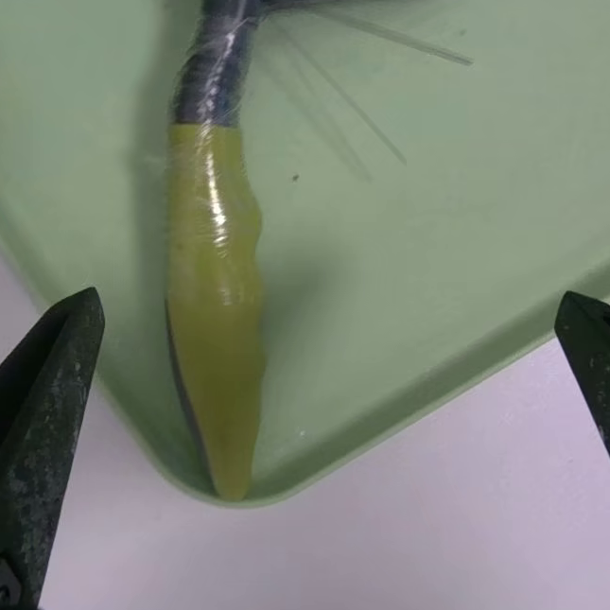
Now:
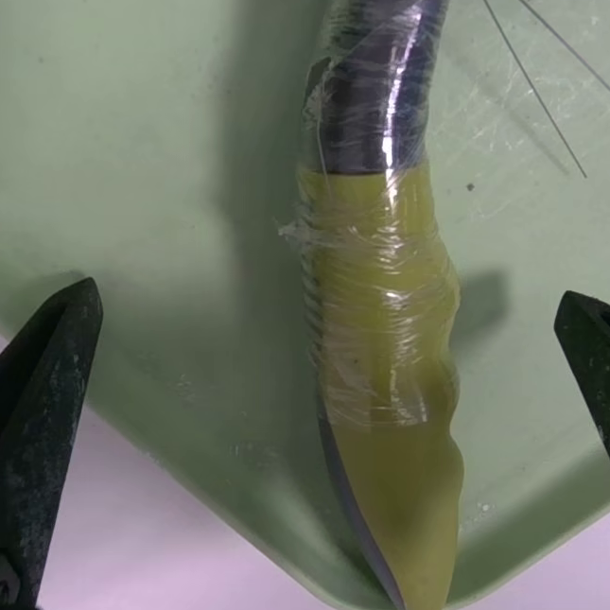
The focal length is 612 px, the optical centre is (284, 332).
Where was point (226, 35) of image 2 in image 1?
[148, 61]
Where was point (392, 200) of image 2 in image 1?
[206, 136]
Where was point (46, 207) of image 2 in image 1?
[21, 147]
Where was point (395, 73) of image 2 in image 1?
[216, 71]
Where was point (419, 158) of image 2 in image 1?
[231, 122]
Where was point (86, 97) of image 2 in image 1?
[59, 85]
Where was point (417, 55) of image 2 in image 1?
[230, 65]
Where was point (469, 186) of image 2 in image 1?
[294, 178]
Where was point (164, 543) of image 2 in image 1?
hidden
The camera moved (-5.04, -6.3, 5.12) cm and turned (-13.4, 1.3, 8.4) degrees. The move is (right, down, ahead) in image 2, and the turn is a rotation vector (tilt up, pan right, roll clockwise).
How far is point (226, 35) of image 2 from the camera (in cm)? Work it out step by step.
In image 1: (148, 61)
Lens distortion: small
Corrected for the turn = (148, 61) rotated by (13.4, -1.3, -8.4) degrees = (57, -107)
Parallax in x = 57 - 226 = -169 px
Pixels from centre = 57 - 284 = -227 px
Depth = (focal length × move right - pixels from centre × move ahead) / parallax = (612 × (-5.04) - (-227) × 5.12) / (-169) = (-3084.48 - (-1162.24)) / (-169) = -1922.24 / (-169) = 11.4 cm
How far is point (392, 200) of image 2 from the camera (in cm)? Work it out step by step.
In image 1: (206, 136)
Lens distortion: small
Corrected for the turn = (206, 136) rotated by (13.4, -1.3, -8.4) degrees = (140, -22)
Parallax in x = 140 - 392 = -252 px
Pixels from centre = 140 - 284 = -144 px
Depth = (focal length × move right - pixels from centre × move ahead) / parallax = (612 × (-5.04) - (-144) × 5.12) / (-252) = (-3084.48 - (-737.28)) / (-252) = -2347.2 / (-252) = 9.3 cm
